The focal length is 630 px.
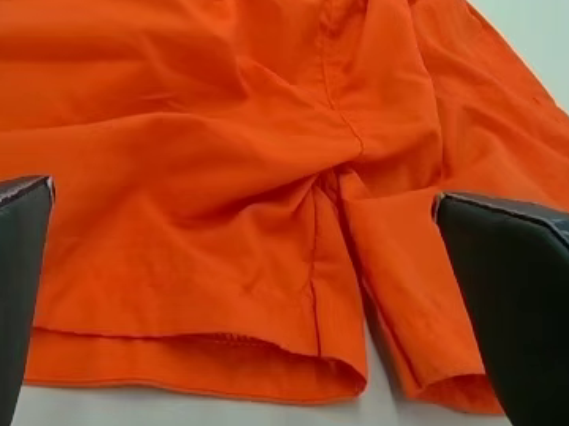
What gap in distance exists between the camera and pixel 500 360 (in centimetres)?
9.0

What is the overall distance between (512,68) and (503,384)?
0.383 meters

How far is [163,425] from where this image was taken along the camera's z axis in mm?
192

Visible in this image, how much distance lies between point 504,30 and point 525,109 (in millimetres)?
158

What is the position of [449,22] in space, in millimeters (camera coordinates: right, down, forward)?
(110, -129, 426)

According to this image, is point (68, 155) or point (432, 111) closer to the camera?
point (68, 155)

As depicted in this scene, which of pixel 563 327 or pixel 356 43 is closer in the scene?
pixel 563 327

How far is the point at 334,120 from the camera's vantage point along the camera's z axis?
298mm

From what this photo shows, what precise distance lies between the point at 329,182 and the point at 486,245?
0.596 feet

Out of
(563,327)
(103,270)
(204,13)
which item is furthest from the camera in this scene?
(204,13)

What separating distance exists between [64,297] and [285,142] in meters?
0.116

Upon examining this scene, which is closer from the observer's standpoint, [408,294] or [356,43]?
[408,294]

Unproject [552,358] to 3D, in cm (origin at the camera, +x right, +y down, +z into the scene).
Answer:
(3.1, 1.7, 7.9)

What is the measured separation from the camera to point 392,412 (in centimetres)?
23.2

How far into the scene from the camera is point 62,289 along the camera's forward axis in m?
0.195

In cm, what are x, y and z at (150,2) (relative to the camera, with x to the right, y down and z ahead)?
(-6.1, -9.7, 27.5)

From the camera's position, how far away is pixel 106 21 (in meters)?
0.248

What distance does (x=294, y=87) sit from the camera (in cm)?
30.8

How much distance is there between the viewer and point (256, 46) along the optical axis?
0.322 m

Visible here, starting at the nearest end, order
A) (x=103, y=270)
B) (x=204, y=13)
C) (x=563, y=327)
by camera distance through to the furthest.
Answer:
1. (x=563, y=327)
2. (x=103, y=270)
3. (x=204, y=13)

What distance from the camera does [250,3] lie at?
0.334 m

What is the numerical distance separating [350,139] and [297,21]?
88 mm

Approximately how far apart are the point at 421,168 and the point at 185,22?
5.11 inches
